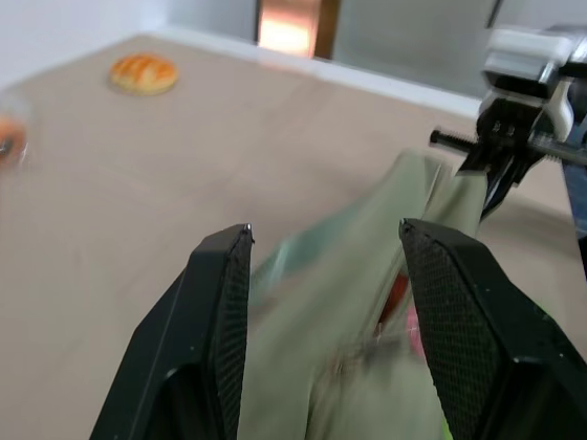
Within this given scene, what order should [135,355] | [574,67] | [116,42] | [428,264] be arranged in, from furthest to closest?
[116,42] > [574,67] > [428,264] > [135,355]

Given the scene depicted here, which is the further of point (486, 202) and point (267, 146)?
point (267, 146)

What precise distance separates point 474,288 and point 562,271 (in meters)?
0.431

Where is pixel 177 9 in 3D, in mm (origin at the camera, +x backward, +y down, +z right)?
(-835, -432, -237)

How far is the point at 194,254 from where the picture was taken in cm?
7.9

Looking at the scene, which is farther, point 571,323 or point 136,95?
point 136,95

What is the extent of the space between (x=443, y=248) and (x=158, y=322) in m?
0.053

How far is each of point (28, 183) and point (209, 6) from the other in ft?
2.168

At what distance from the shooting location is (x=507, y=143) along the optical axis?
0.936 feet

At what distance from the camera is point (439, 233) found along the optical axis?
0.290 feet

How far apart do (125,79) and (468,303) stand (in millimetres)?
605

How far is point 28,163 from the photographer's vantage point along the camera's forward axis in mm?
441

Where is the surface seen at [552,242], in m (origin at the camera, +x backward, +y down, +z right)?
(-0.455, 0.025, 0.287)

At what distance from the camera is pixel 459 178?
274 millimetres

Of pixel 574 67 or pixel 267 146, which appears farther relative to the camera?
pixel 267 146

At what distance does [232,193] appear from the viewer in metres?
0.442

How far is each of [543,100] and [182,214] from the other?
314 millimetres

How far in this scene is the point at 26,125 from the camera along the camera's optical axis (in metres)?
0.496

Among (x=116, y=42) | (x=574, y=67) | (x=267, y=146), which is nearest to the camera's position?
(x=574, y=67)

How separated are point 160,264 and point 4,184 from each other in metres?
0.200

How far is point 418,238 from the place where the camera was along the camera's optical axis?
0.093m

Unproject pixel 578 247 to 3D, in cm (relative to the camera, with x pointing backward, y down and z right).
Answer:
(-45.5, 3.1, 31.5)

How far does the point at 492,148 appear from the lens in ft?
0.967
